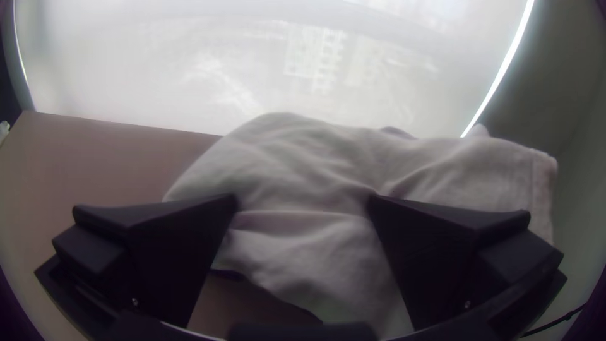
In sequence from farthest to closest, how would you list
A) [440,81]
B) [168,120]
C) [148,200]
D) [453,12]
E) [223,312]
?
[168,120]
[440,81]
[453,12]
[148,200]
[223,312]

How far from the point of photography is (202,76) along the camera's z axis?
18.19 inches

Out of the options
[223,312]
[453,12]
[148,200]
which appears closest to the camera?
[223,312]

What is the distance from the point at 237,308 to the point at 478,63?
2.049 feet

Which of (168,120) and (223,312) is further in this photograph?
(168,120)

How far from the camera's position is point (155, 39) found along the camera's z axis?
1.300ft

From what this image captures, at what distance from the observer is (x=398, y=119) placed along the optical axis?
0.498 meters

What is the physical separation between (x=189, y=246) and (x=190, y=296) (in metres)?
0.023

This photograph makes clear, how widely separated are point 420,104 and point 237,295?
0.518 m

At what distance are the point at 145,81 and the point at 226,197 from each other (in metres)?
0.574

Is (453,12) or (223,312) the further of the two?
(453,12)

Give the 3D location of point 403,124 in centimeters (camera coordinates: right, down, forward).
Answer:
(25.0, -5.1, 50.5)

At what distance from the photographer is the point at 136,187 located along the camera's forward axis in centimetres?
22.5

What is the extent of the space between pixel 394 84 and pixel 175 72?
0.523 meters

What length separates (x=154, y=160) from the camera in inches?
10.31

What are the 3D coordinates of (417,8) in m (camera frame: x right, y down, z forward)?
(0.225, -0.270, 0.322)

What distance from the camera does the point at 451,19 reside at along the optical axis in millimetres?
314

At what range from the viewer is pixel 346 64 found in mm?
431

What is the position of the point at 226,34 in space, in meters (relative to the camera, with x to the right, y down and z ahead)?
(-0.167, -0.241, 0.408)

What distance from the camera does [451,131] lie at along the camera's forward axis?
19.74 inches

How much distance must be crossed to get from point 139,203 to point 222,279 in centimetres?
14.6

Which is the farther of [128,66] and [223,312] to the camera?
[128,66]

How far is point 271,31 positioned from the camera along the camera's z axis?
0.404 metres
